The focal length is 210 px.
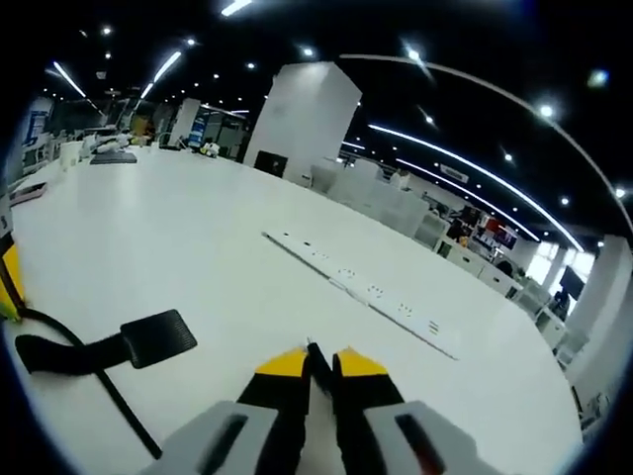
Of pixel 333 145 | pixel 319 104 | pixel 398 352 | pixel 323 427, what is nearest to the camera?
pixel 323 427

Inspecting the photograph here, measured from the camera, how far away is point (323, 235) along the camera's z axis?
0.379 meters

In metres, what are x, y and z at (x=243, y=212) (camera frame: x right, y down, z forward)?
(-0.134, -0.070, 0.348)

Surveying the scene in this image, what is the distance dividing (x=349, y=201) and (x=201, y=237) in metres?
0.835

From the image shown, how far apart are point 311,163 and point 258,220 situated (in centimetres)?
285.5

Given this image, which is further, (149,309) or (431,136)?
(431,136)

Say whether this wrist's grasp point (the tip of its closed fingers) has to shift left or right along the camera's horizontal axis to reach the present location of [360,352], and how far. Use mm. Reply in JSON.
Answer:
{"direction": "right", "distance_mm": 21}

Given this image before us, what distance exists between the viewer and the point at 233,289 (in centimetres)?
16.2

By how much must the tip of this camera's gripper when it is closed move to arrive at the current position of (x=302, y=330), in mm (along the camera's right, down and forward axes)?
(-24, 4, 21)

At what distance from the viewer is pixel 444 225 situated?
1.681 metres

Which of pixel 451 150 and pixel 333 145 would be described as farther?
pixel 451 150

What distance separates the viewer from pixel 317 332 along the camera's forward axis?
153 mm

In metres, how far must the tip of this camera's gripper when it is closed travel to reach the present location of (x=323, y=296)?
0.075

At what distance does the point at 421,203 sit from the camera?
2.584ft

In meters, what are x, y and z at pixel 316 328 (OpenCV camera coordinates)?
(-0.002, 0.060, 0.157)

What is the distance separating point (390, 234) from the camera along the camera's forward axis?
2.123 feet

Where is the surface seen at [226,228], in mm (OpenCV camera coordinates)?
(-127, -32, 262)

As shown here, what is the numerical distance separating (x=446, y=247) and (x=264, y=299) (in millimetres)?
2136

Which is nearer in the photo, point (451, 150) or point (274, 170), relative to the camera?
point (274, 170)

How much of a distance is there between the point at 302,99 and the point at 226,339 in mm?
3179

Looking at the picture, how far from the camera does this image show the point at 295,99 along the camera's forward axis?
7.943 ft

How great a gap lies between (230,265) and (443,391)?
22.6 centimetres

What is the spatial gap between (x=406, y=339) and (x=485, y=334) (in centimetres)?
18.9

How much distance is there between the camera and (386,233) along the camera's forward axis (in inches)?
24.96

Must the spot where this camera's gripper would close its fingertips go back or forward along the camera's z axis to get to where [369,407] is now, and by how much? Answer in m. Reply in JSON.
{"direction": "back", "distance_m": 0.073}

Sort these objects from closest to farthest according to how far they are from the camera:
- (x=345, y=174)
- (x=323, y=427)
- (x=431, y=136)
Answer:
(x=323, y=427), (x=345, y=174), (x=431, y=136)

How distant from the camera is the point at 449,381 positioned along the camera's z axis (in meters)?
0.132
